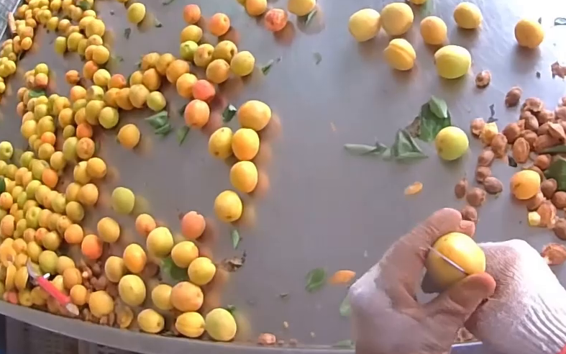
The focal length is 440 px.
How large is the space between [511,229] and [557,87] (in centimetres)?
18.5

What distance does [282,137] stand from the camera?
0.59m

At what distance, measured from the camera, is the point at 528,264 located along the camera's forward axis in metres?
0.28

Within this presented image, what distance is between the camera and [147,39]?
2.768 feet

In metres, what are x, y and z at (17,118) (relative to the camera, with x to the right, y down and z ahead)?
(-0.643, -0.112, 0.917)

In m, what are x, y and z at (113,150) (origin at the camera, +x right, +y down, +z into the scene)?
(-0.301, -0.038, 0.738)

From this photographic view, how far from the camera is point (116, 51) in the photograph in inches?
34.02

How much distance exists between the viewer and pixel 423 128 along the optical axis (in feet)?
1.64

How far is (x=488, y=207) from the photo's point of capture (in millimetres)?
447

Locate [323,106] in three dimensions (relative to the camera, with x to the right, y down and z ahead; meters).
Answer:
(0.054, -0.095, 0.589)

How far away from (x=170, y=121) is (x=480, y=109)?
47.8cm

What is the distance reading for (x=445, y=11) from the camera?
0.57 m

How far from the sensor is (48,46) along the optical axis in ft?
3.44

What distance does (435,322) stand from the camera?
0.26 m
